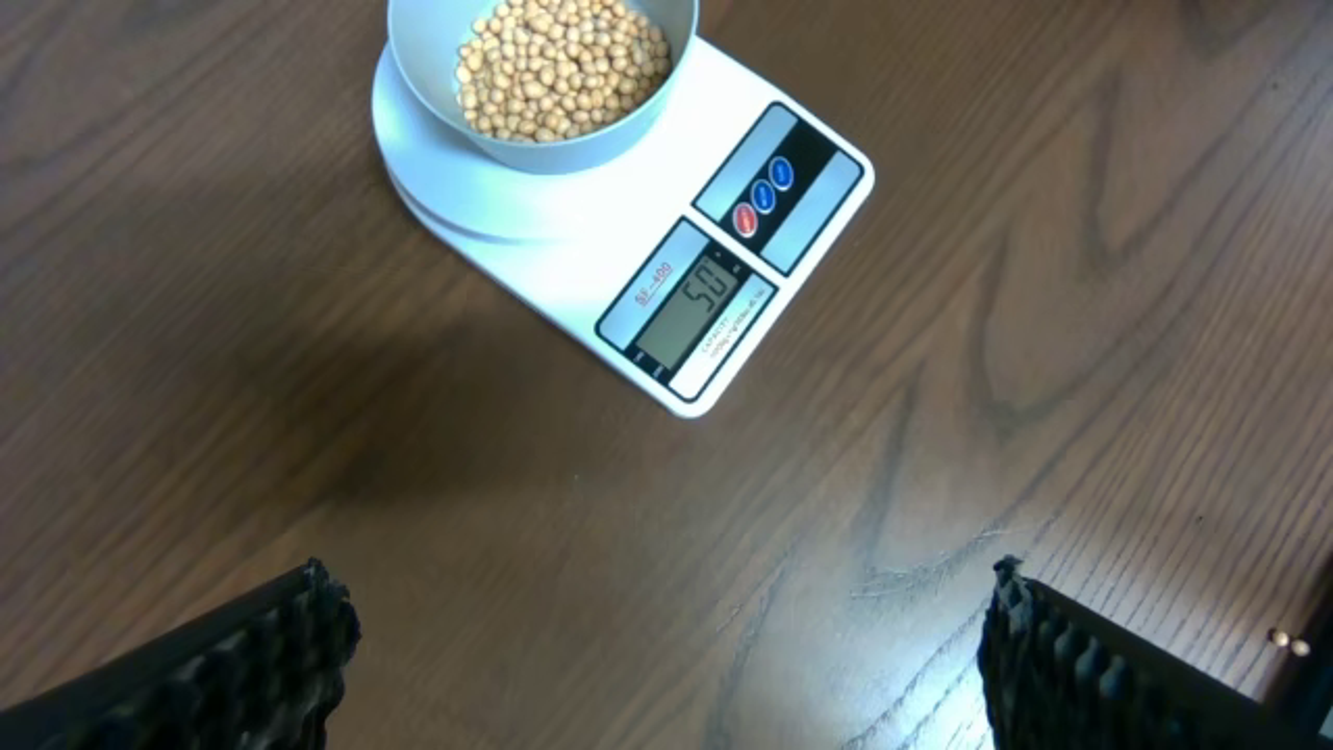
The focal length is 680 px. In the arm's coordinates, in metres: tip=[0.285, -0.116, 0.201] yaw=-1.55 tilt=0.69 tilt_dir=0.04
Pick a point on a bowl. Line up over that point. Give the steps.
Bowl: pixel (423, 76)
Going straight down, the gripper lands at: (675, 560)
Offset right in the image ≈ -0.099 m
Offset up in the image ≈ 0.185 m
Image right, in the arm's axes = (cos(yaw), sin(yaw)) = (cos(-1.55), sin(-1.55)) = (0.021, -1.000)
Image up, in the arm's axes = (-sin(yaw), cos(yaw)) = (1.000, 0.021)
Move = offset right × image right + offset up × image up = -0.099 × (0.021, -1.000) + 0.185 × (1.000, 0.021) = (0.183, 0.103) m
New position = tip + move = (0.285, -0.116) + (0.183, 0.103) = (0.468, -0.013) m
Distance to move = √(0.183² + 0.103²) = 0.210 m
Lined up already (within 0.02 m)? 0.210 ≥ 0.02, so no
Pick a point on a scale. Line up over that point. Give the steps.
Scale: pixel (727, 282)
Going straight down, the gripper lands at: (675, 560)
Offset right in the image ≈ 0.023 m
Offset up in the image ≈ 0.122 m
Image right, in the arm's axes = (cos(yaw), sin(yaw)) = (cos(-1.55), sin(-1.55)) = (0.021, -1.000)
Image up, in the arm's axes = (-sin(yaw), cos(yaw)) = (1.000, 0.021)
Move = offset right × image right + offset up × image up = 0.023 × (0.021, -1.000) + 0.122 × (1.000, 0.021) = (0.122, -0.020) m
New position = tip + move = (0.285, -0.116) + (0.122, -0.020) = (0.407, -0.136) m
Distance to move = √(0.122² + (-0.020)²) = 0.124 m
Lined up already (within 0.02 m)? 0.124 ≥ 0.02, so no
